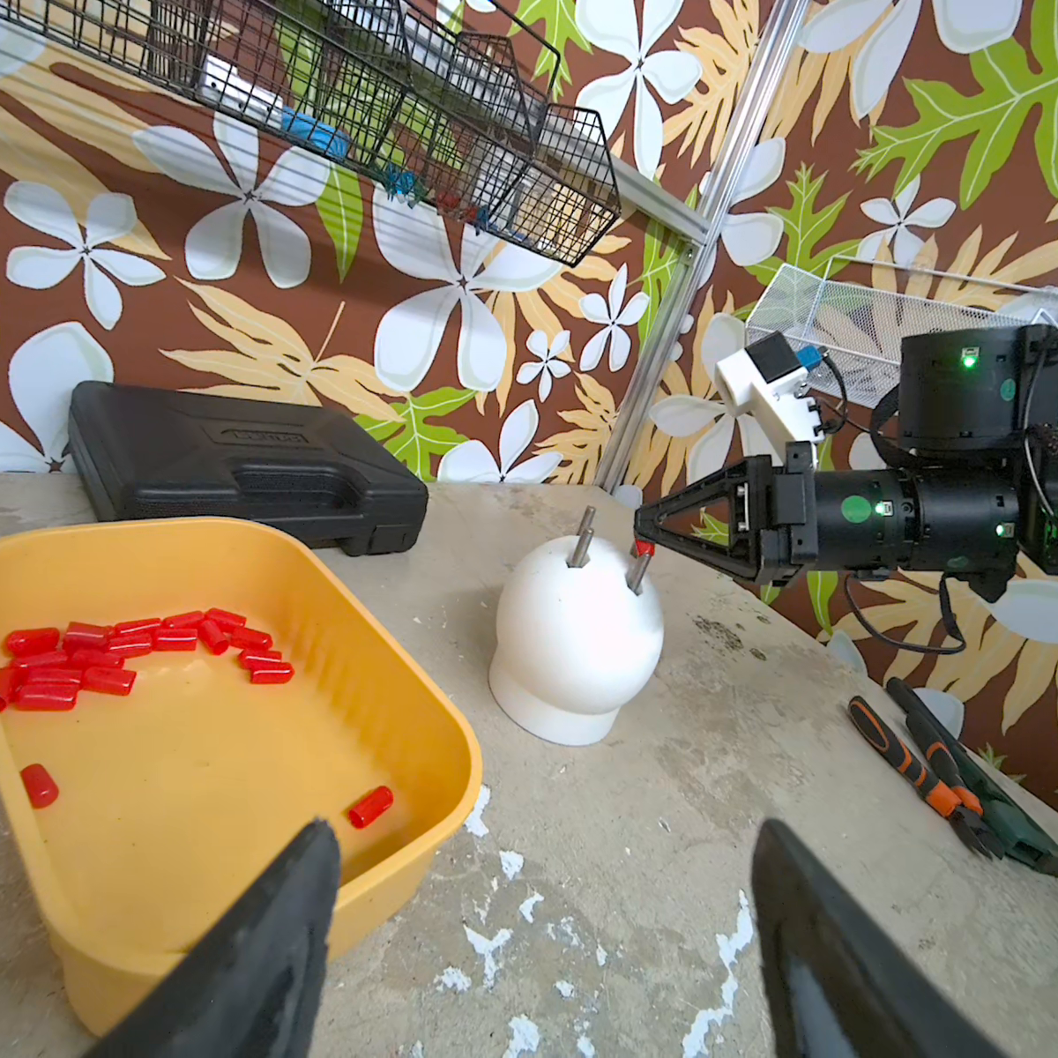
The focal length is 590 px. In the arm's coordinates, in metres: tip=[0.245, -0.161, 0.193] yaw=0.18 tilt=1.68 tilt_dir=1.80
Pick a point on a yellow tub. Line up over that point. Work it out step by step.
Yellow tub: at (197, 769)
Spot straight below the gripper: below the picture
Error right in the picture ≈ -0.122 m
Error up in the picture ≈ 0.160 m
Picture right, in the arm's axes = (cos(yaw), sin(yaw)) = (cos(0.18), sin(0.18)) = (0.984, 0.179)
Picture up, in the arm's axes = (-sin(yaw), cos(yaw)) = (-0.179, 0.984)
Move = error right × picture right + error up × picture up = -0.122 × (0.984, 0.179) + 0.160 × (-0.179, 0.984) = (-0.149, 0.136) m
Target = tip + move = (0.245, -0.161) + (-0.149, 0.136) = (0.096, -0.025) m
Distance to move = √((-0.149)² + 0.136²) = 0.202 m
Lined up before the move (within 0.02 m)? 0.202 ≥ 0.02, so no
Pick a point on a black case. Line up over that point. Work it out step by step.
Black case: at (290, 468)
Spot straight below the gripper: below the picture
Error right in the picture ≈ -0.181 m
Error up in the picture ≈ 0.381 m
Picture right, in the arm's axes = (cos(yaw), sin(yaw)) = (cos(0.18), sin(0.18)) = (0.984, 0.179)
Picture up, in the arm's axes = (-sin(yaw), cos(yaw)) = (-0.179, 0.984)
Move = error right × picture right + error up × picture up = -0.181 × (0.984, 0.179) + 0.381 × (-0.179, 0.984) = (-0.246, 0.343) m
Target = tip + move = (0.245, -0.161) + (-0.246, 0.343) = (-0.001, 0.182) m
Distance to move = √((-0.246)² + 0.343²) = 0.422 m
Lined up before the move (within 0.02 m)? 0.422 ≥ 0.02, so no
